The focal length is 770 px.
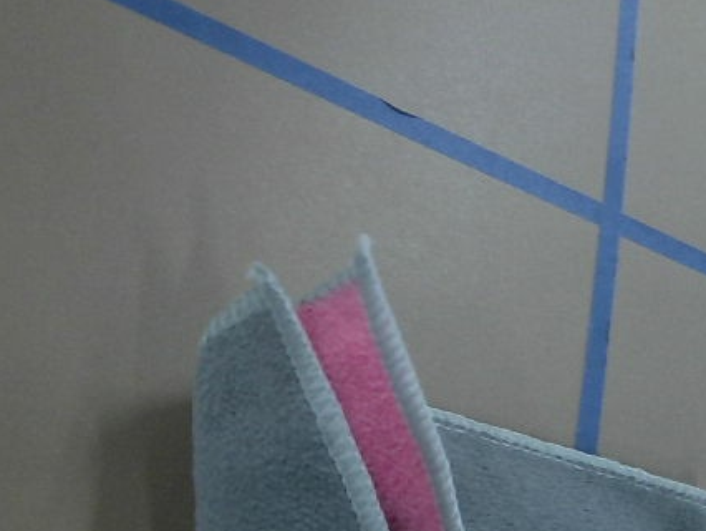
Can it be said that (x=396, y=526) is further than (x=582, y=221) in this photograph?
No

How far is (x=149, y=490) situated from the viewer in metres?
0.205

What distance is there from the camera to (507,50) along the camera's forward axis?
307 millimetres

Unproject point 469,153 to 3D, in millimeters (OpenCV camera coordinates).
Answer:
(43, -41, 283)

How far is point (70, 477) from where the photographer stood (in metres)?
0.199

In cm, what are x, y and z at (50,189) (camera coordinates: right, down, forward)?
(-8.4, -2.1, 22.0)

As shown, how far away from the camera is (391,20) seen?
28.8 centimetres

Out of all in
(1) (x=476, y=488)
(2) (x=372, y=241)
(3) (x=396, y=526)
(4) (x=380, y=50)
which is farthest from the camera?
(4) (x=380, y=50)

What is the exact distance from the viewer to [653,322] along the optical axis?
295mm

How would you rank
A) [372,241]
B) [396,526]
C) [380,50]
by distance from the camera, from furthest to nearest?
[380,50]
[372,241]
[396,526]

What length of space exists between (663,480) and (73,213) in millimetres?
214

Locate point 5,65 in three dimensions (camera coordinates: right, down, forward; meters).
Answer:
(-0.097, -0.056, 0.226)

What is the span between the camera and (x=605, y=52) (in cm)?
33.1

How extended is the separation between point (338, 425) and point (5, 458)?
0.276ft

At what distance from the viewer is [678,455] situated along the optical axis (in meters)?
0.279

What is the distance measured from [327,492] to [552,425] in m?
0.108

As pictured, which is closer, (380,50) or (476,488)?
(476,488)

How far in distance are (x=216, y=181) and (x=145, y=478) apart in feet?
0.297

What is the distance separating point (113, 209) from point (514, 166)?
14.6cm

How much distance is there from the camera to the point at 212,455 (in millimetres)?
196

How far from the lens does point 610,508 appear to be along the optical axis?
25.2cm

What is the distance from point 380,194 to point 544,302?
7.2cm
